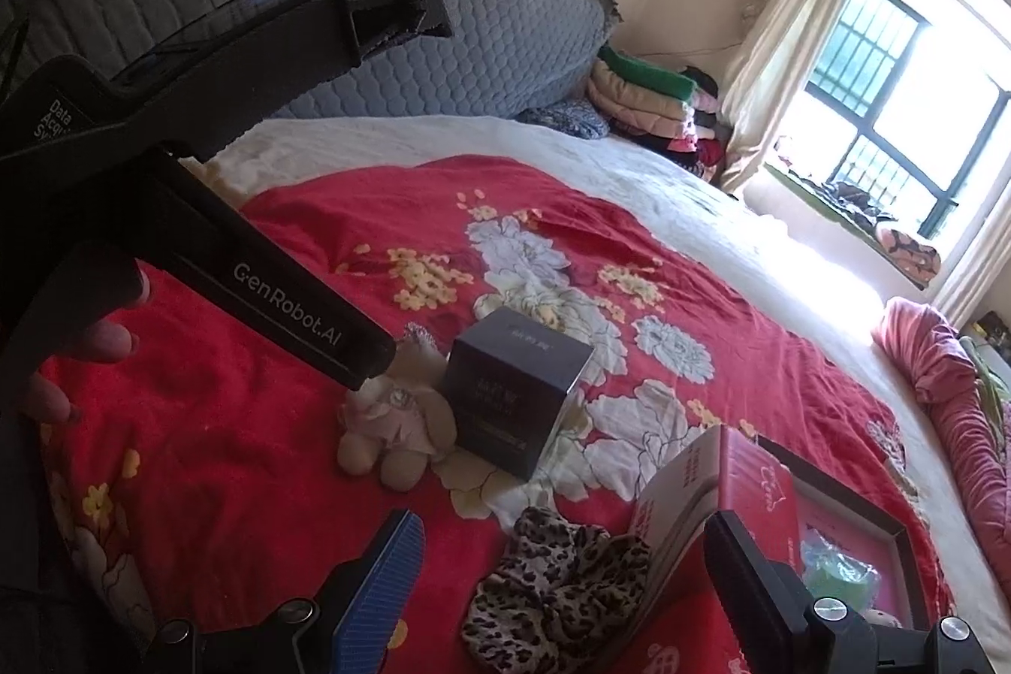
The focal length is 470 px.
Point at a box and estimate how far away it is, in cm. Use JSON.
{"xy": [517, 394], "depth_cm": 26.7}
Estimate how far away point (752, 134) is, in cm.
220.2
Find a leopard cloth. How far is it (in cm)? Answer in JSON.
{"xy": [554, 607], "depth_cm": 20.4}
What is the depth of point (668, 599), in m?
0.18
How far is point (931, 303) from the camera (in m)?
2.36
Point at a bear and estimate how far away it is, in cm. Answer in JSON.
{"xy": [397, 422], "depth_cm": 25.0}
